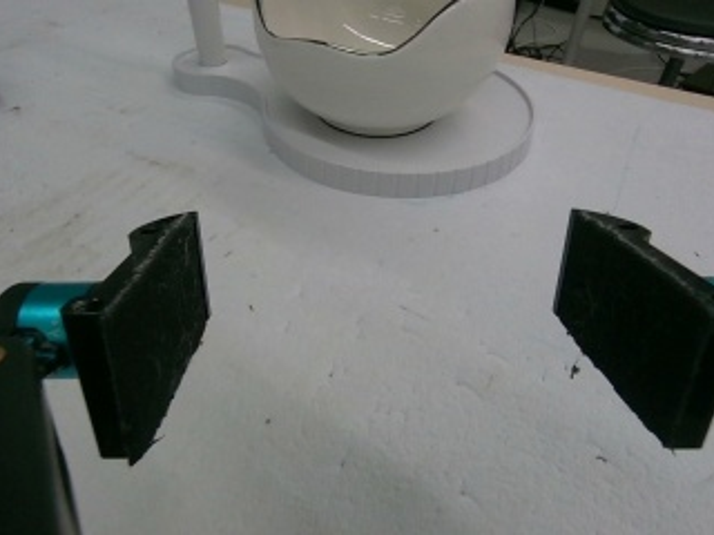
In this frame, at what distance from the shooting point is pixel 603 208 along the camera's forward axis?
251 millimetres

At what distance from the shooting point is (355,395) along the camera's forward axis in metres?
0.17

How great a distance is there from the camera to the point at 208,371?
17.8 centimetres

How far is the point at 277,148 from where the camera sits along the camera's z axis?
0.28 m

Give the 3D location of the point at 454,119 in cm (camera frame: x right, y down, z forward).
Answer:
(5.7, -8.8, 29.0)

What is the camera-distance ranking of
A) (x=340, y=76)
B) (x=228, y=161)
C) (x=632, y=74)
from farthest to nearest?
1. (x=632, y=74)
2. (x=228, y=161)
3. (x=340, y=76)

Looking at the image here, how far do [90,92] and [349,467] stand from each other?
1.066 feet

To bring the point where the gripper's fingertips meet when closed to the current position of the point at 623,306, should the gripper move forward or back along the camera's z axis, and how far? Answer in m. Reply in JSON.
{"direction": "back", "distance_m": 0.021}

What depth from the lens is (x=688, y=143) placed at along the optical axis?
0.982 ft

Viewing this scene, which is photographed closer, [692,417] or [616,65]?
[692,417]

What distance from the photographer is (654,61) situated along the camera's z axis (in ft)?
6.63

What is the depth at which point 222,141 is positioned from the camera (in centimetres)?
29.2

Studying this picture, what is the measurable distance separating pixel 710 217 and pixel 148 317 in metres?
0.27

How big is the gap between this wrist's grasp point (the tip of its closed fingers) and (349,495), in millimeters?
73

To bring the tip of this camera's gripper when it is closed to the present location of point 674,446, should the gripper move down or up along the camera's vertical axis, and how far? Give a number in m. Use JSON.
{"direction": "down", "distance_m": 0.023}

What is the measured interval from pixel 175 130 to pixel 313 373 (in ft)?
0.66

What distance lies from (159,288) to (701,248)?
0.801 feet

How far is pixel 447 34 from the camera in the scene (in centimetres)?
21.1

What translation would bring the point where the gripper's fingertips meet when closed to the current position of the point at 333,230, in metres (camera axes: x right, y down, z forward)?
(-0.017, -0.024, 0.123)

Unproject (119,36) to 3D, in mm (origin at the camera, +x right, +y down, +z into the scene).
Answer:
(-209, -203, 418)

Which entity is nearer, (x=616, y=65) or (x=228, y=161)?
(x=228, y=161)

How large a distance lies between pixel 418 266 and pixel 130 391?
0.16 meters

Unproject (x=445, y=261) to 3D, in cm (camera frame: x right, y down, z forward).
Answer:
(4.0, -0.3, 22.1)

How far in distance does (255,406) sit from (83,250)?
0.397 ft

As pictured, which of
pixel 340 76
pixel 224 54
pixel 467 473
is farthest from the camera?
pixel 224 54

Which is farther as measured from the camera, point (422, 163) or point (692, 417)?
point (422, 163)

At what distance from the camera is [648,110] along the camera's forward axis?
0.33m
